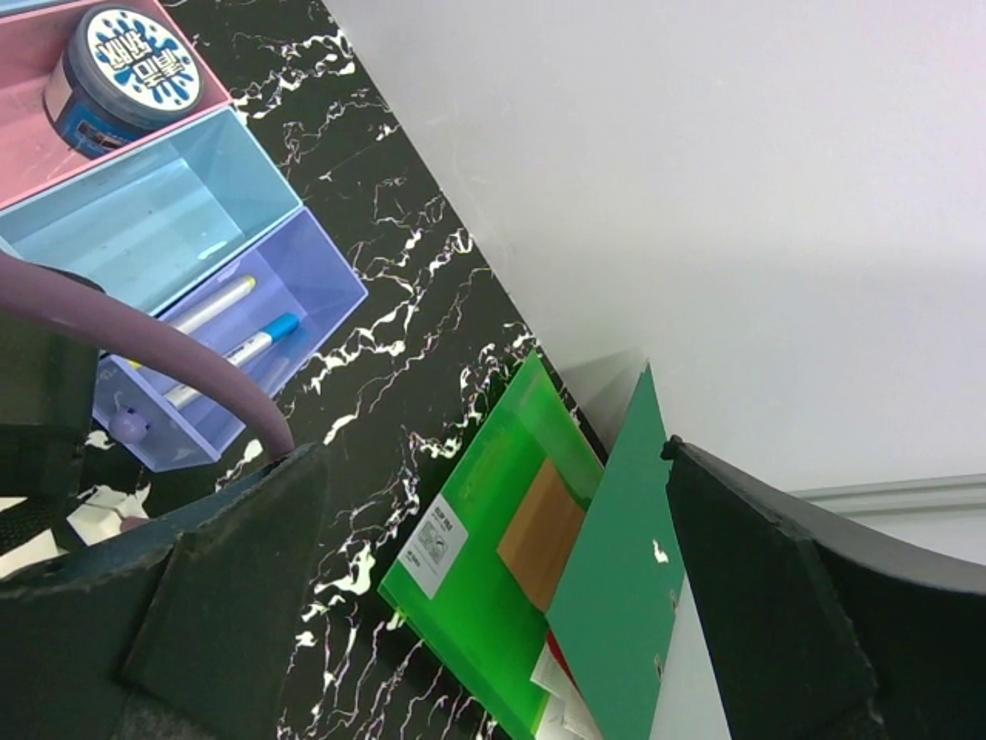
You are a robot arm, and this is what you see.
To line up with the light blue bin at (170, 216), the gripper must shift left.
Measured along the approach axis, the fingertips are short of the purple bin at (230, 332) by 0.21 m.
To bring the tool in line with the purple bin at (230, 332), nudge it left.
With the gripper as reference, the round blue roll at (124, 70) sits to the left.
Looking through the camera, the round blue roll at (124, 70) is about 0.33 m away.
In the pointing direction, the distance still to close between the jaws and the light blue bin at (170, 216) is 0.26 m.
